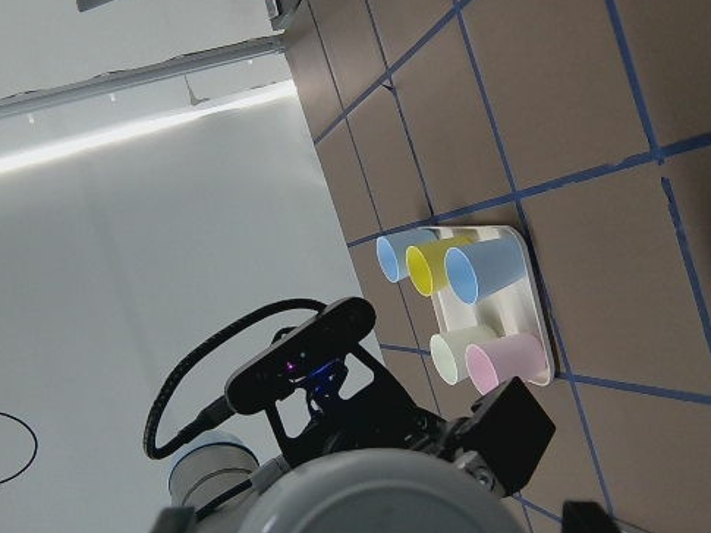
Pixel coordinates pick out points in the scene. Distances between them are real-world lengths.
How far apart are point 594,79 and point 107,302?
73.26 inches

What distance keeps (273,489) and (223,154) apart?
2.216 meters

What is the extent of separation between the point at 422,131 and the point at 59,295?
61.64 inches

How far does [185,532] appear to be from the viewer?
13.5 centimetres

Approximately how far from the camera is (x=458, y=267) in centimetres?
89.4

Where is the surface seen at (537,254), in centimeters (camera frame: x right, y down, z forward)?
(22.2, -1.5, 84.8)

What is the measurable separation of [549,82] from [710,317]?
0.284 metres

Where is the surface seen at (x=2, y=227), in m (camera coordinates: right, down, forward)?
(-1.115, -0.123, 2.109)

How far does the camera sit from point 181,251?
88.34 inches

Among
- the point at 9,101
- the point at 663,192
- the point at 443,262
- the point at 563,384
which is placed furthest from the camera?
the point at 9,101

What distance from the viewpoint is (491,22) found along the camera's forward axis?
0.786 metres

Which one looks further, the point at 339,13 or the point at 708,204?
the point at 339,13

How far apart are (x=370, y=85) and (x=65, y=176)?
1.392 m

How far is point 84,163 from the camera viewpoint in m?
2.174

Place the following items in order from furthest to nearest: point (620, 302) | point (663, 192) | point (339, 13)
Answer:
point (339, 13) → point (620, 302) → point (663, 192)

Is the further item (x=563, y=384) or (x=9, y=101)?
(x=9, y=101)

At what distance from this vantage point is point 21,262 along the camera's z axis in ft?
6.963

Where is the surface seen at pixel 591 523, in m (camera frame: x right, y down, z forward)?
(0.047, 0.051, 0.137)

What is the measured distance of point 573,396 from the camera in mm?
873

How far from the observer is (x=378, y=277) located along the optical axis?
4.580ft

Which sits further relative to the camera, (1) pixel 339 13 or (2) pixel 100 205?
(2) pixel 100 205

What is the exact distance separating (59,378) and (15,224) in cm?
51.0

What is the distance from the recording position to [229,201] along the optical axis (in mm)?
2284
